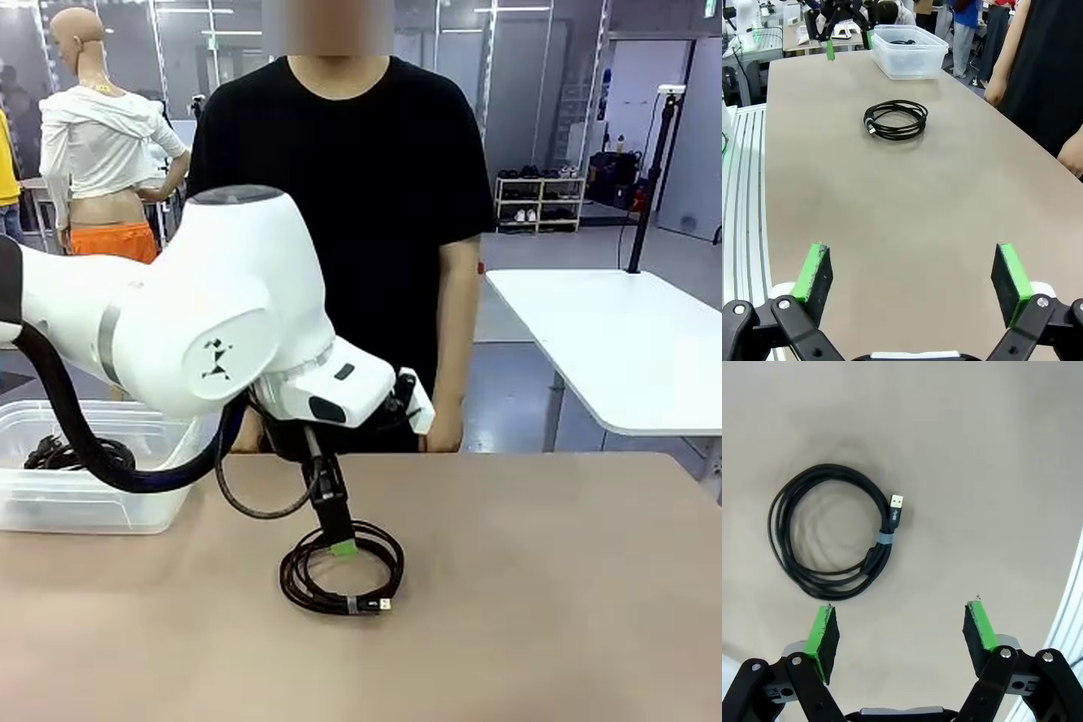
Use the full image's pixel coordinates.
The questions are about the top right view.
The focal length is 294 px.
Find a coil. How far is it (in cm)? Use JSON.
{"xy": [896, 119], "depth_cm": 68.1}
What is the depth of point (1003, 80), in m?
0.930
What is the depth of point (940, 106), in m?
0.754
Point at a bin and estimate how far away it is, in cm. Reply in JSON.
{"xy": [910, 51], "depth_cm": 80.7}
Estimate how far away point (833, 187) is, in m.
0.487
